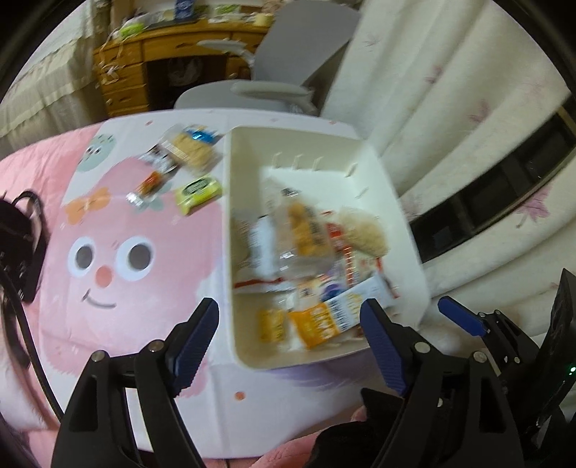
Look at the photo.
The estimated distance from the surface at 465,289 to the surface at 239,208 is 42 cm.
From the lens, the surface at 261,419 is about 22 cm away.
The distance between the lens and the surface at 341,326 is 24 cm.
The distance from the surface at 329,85 to the surface at 337,86 is 9 cm.
Of the surface at 329,85 and the surface at 239,208, the more distant from the viewpoint is the surface at 329,85.
Depth-wise, of the surface at 347,333 and the surface at 337,86, the nearer is the surface at 347,333.
In this image, the depth of the surface at 465,289 is roughly 30 cm.
